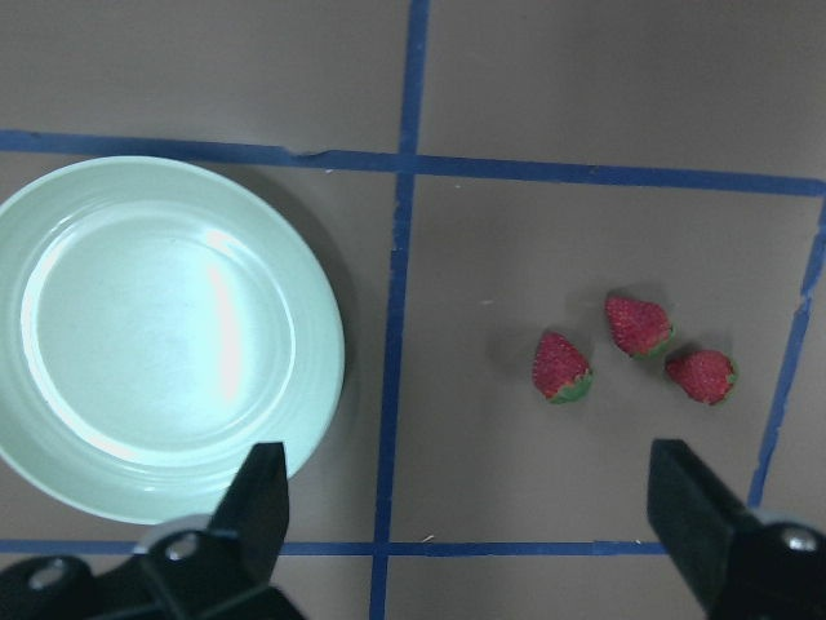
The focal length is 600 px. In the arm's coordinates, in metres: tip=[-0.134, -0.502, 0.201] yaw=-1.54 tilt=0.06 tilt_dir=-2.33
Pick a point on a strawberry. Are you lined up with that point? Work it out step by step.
Strawberry: pixel (563, 375)
Where the gripper would land: (438, 298)
Error right in the image ≈ 0.066 m
Error up in the image ≈ -0.039 m
Image right, in the arm's axes = (cos(yaw), sin(yaw)) = (cos(-1.54), sin(-1.54)) = (0.031, -1.000)
Image up, in the arm's axes = (-sin(yaw), cos(yaw)) = (1.000, 0.031)
Move = error right · image right + error up · image up = 0.066 · (0.031, -1.000) + (-0.039) · (1.000, 0.031) = (-0.037, -0.067) m
Target = tip + move = (-0.134, -0.502) + (-0.037, -0.067) = (-0.171, -0.569) m
Length of the move = √((-0.037)² + (-0.067)²) = 0.077 m
Lined up (within 0.02 m)? 0.077 ≥ 0.02, so no
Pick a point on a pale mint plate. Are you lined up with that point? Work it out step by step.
Pale mint plate: pixel (171, 322)
Where the gripper would land: (438, 298)
Error right in the image ≈ -0.143 m
Error up in the image ≈ -0.008 m
Image right, in the arm's axes = (cos(yaw), sin(yaw)) = (cos(-1.54), sin(-1.54)) = (0.031, -1.000)
Image up, in the arm's axes = (-sin(yaw), cos(yaw)) = (1.000, 0.031)
Move = error right · image right + error up · image up = -0.143 · (0.031, -1.000) + (-0.008) · (1.000, 0.031) = (-0.012, 0.143) m
Target = tip + move = (-0.134, -0.502) + (-0.012, 0.143) = (-0.146, -0.359) m
Length of the move = √((-0.012)² + 0.143²) = 0.144 m
Lined up (within 0.02 m)? 0.144 ≥ 0.02, so no
